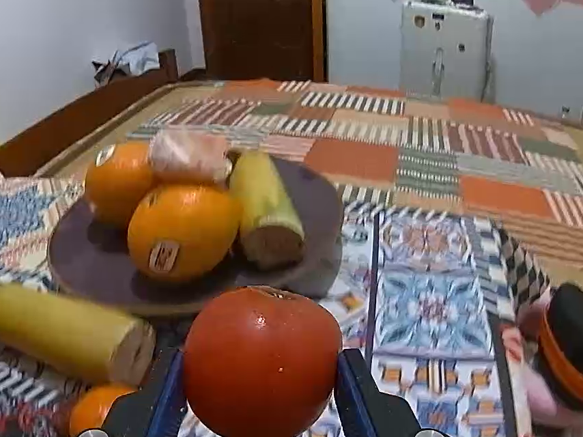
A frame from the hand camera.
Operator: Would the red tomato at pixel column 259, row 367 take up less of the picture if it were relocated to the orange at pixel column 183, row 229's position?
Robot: Yes.
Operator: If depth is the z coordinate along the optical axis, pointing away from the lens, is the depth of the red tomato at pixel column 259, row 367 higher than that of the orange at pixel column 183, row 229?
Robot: No.
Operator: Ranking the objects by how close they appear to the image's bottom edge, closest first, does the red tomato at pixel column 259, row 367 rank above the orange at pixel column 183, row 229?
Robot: Yes.
